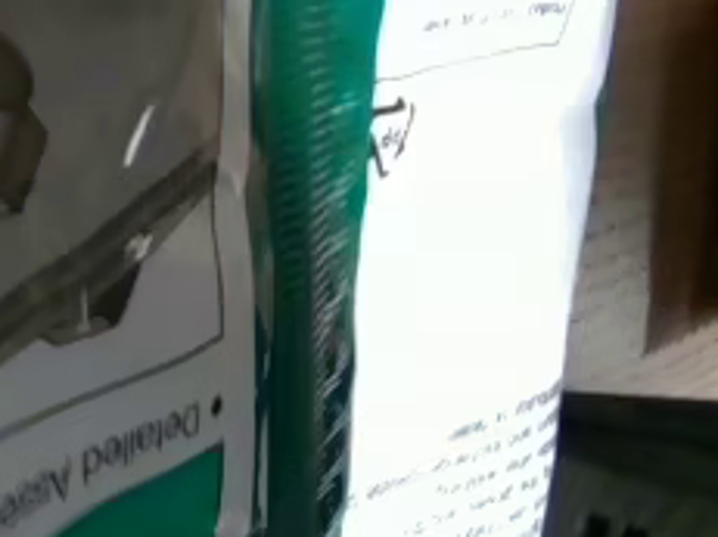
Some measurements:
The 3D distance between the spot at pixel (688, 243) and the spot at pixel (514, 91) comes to 3.1 inches.
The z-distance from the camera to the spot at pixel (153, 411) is 3.2 inches.
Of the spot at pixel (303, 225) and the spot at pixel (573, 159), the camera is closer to the spot at pixel (303, 225).
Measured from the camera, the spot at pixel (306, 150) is 3.7 inches away.
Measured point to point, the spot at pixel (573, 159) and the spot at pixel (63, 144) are 3.2 inches apart.
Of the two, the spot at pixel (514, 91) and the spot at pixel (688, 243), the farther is the spot at pixel (688, 243).
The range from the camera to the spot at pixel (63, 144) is 2.8 inches.
